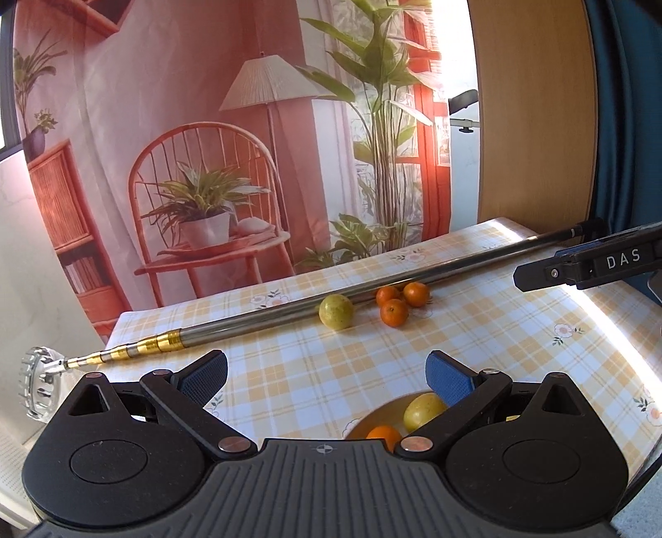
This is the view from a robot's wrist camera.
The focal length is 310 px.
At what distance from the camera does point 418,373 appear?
Roughly 33.8 centimetres from the viewpoint.
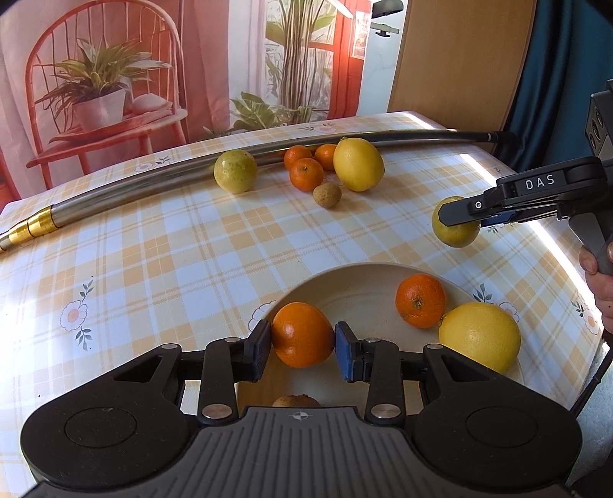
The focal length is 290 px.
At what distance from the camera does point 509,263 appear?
Roughly 26.1 centimetres from the viewpoint.
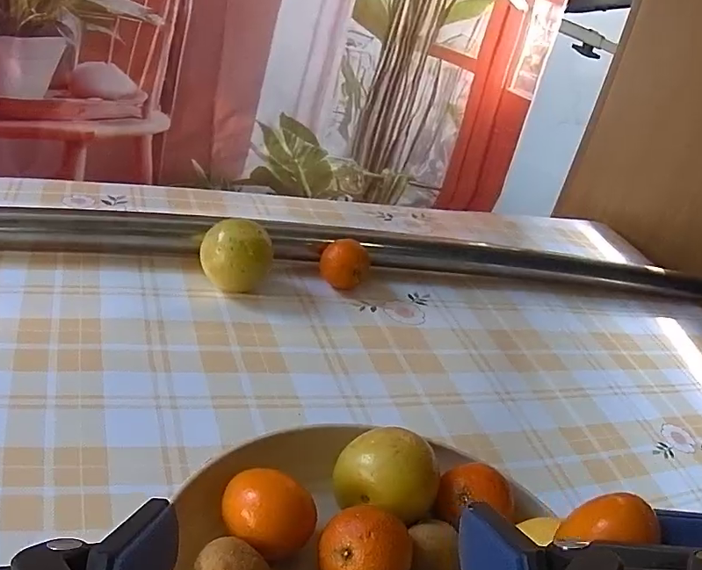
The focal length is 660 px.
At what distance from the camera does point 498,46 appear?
Roughly 86.1 centimetres from the viewpoint.
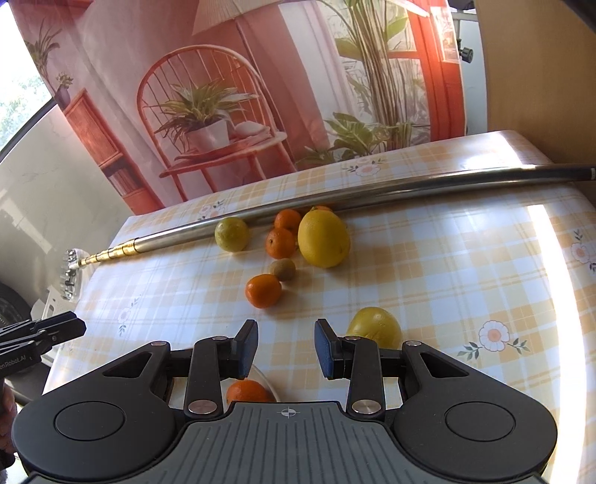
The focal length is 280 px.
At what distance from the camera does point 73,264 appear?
Roughly 57.8 centimetres from the viewpoint.
